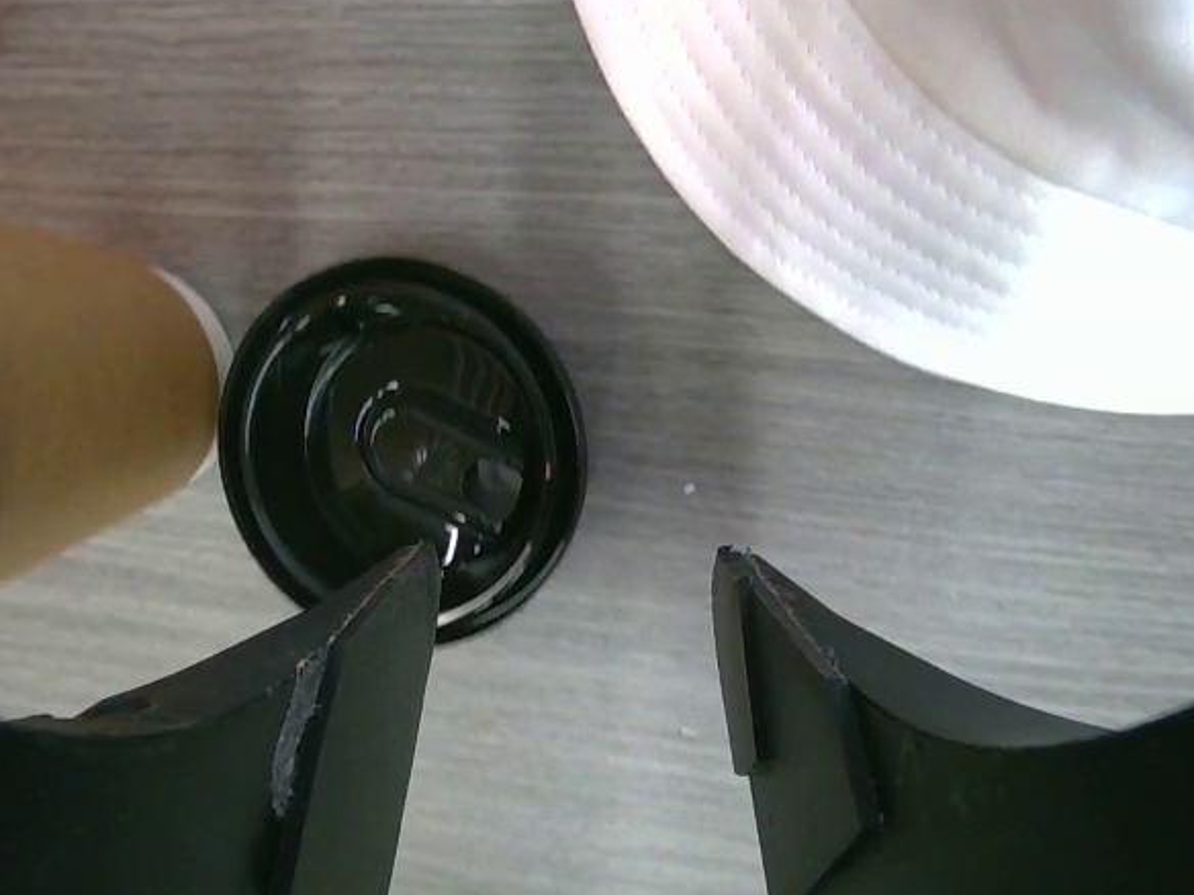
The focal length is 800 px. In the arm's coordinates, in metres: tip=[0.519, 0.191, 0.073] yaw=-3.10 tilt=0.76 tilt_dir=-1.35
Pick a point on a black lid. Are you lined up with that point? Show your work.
Black lid: at (399, 411)
Going straight down, the gripper lands at: (614, 523)
Gap right in the image ≈ -0.051 m
Gap up in the image ≈ 0.027 m
Image right, in the arm's axes = (cos(yaw), sin(yaw)) = (cos(-3.10), sin(-3.10)) = (-0.999, -0.042)
Image up, in the arm's axes = (-sin(yaw), cos(yaw)) = (0.042, -0.999)
Move = gap right × image right + gap up × image up = -0.051 × (-0.999, -0.042) + 0.027 × (0.042, -0.999) = (0.052, -0.025) m
Target = tip + move = (0.519, 0.191) + (0.052, -0.025) = (0.571, 0.166) m
Length of the move = √(0.052² + (-0.025)²) = 0.058 m
Lined up (within 0.02 m)? 0.058 ≥ 0.02, so no
